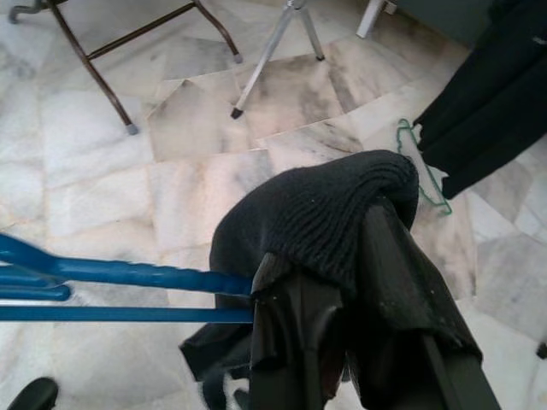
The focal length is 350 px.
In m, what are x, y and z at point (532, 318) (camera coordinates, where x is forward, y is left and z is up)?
(0.936, -0.697, -0.315)

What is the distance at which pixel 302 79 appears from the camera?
47.01 inches

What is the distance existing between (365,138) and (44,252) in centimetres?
109.2

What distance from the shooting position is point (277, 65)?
3.957ft

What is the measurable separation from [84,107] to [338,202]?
1.132m

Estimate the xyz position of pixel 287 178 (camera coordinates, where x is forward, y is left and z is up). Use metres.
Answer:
(0.082, -0.003, 0.006)

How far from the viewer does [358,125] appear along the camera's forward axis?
114.2 centimetres

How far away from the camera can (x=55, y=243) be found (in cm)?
83.6

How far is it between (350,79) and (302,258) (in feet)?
4.214

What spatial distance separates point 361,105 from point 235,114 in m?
0.438

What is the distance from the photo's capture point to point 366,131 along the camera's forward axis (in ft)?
3.721

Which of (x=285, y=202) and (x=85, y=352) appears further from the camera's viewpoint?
(x=85, y=352)

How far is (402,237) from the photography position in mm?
66

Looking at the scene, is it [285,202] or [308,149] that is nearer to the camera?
[285,202]

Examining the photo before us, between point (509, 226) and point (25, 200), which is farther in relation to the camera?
point (509, 226)

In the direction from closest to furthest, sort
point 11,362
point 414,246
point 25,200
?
point 414,246 < point 11,362 < point 25,200

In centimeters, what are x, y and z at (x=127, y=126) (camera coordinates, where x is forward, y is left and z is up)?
(97.0, 41.4, 21.1)

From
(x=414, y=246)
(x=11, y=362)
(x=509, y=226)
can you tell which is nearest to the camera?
(x=414, y=246)

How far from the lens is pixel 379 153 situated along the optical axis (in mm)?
86

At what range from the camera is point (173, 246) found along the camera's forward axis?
2.859ft

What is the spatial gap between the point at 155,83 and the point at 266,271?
3.770 feet

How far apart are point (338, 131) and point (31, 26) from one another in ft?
3.418

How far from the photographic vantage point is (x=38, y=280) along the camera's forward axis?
12.7cm
